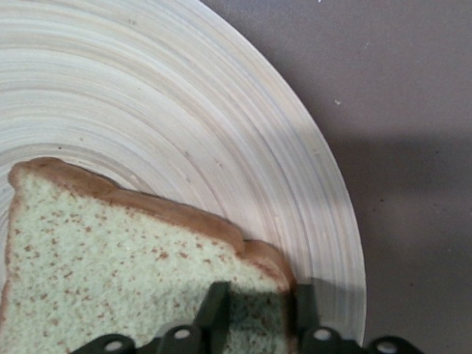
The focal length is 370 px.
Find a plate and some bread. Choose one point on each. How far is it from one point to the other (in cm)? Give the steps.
Plate: at (110, 74), depth ≈ 16.0 cm
Bread: at (104, 258), depth ≈ 16.4 cm
Offset in the image plane ≈ 8.0 cm
Depth offset = 16.4 − 16.0 = 0.4 cm
Distance = √(offset in the image plane² + depth offset²) = √(8.0² + 0.4²) = 8.0 cm
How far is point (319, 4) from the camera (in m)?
0.17
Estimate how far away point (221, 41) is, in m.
0.14
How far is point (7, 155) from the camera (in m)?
0.18
